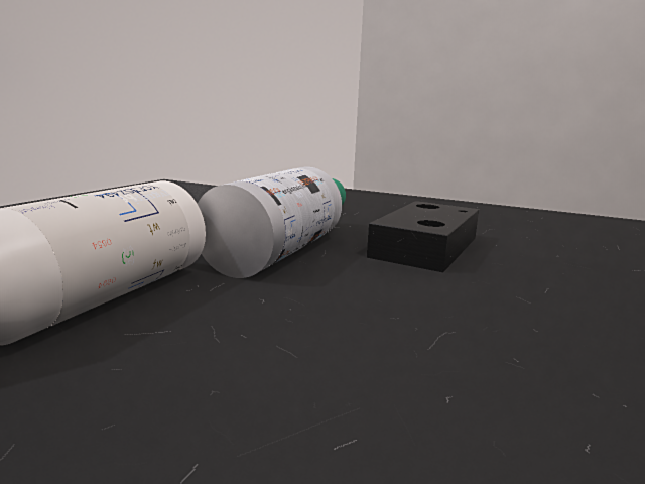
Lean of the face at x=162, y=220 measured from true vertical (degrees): 28°
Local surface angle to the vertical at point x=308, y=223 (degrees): 2°
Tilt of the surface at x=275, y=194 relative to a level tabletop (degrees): 39°
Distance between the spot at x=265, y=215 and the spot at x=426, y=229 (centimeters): 12 cm
